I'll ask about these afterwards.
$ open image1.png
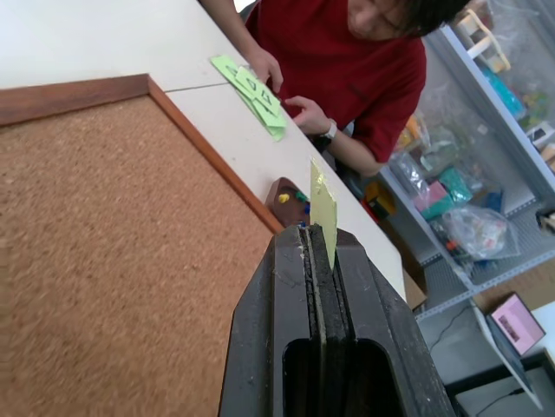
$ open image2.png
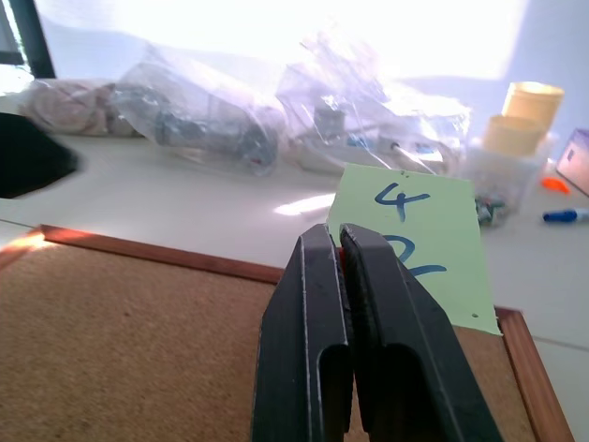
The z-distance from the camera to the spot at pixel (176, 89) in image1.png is 339 mm.
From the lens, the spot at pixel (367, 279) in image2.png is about 69 mm away.
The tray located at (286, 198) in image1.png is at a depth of 354 mm.
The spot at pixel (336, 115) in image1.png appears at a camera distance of 858 mm.
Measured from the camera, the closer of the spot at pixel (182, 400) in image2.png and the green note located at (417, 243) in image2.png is the green note located at (417, 243) in image2.png.
